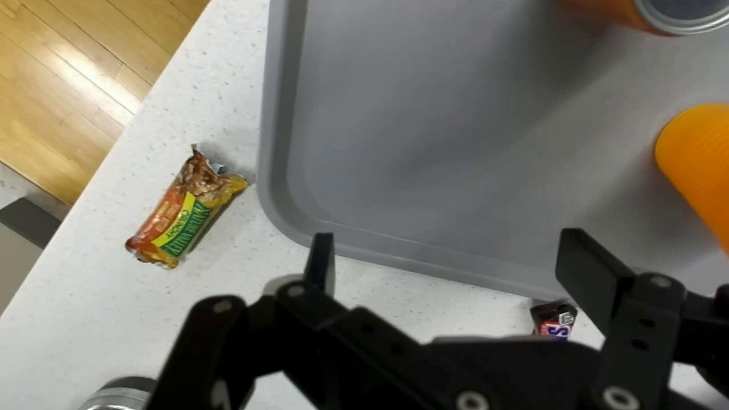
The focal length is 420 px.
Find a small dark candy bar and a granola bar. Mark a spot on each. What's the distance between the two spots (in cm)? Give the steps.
Small dark candy bar: at (553, 320), depth ~ 33.7 cm
Granola bar: at (180, 213), depth ~ 32.2 cm
Offset in the image plane ~ 30.8 cm
Depth offset = 33.7 - 32.2 = 1.5 cm
Distance = sqrt(offset in the image plane**2 + depth offset**2) = sqrt(30.8**2 + 1.5**2) = 30.8 cm
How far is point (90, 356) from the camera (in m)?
0.46
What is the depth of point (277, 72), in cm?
27.1
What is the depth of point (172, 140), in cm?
32.3
